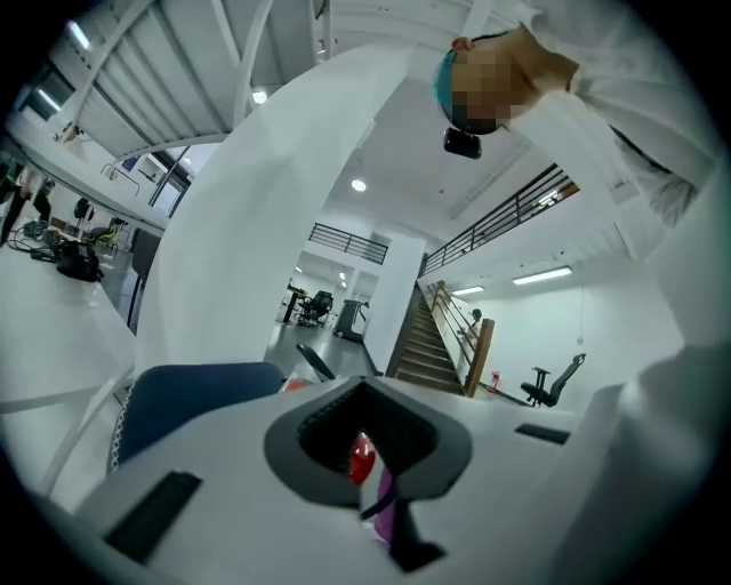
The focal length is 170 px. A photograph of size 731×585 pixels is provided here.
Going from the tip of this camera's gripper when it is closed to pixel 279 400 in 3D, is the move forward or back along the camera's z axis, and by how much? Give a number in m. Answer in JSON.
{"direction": "back", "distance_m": 0.039}

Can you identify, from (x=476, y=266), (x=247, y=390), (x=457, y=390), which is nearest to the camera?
(x=247, y=390)

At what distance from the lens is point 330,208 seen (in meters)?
5.696

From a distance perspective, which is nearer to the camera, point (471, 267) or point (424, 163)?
point (471, 267)

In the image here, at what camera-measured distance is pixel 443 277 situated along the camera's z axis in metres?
4.090

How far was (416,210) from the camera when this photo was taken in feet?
17.663

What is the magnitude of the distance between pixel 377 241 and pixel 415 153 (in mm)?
2910

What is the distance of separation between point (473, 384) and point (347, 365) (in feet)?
6.001

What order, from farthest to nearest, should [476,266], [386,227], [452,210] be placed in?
[386,227] > [452,210] > [476,266]

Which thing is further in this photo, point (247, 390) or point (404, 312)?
point (404, 312)

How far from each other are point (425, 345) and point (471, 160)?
14.016ft

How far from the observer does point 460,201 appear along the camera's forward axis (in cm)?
437.3

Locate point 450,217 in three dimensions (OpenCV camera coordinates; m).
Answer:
(2.872, -2.472, 5.088)

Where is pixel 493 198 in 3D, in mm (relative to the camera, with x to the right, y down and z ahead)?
(3537, -2560, 3684)

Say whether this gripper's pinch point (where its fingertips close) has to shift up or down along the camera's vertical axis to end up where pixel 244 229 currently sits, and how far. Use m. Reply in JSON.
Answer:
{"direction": "up", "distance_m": 0.153}

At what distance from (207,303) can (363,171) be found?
5.633 m

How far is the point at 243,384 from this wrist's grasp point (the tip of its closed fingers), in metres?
0.265

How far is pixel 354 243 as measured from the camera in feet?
18.739

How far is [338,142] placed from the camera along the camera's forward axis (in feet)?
1.295

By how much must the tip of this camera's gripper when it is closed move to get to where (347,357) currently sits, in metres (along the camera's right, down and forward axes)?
(-0.258, 0.983, 2.549)

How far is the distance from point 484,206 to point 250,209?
5.822 metres

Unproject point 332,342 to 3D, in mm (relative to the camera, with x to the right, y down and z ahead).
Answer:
(-605, 989, 3323)

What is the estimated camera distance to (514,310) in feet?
9.206

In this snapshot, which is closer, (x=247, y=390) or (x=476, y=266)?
(x=247, y=390)

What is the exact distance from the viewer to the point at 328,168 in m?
0.413

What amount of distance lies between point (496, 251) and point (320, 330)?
155.62 inches

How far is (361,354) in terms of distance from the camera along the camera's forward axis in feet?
10.103
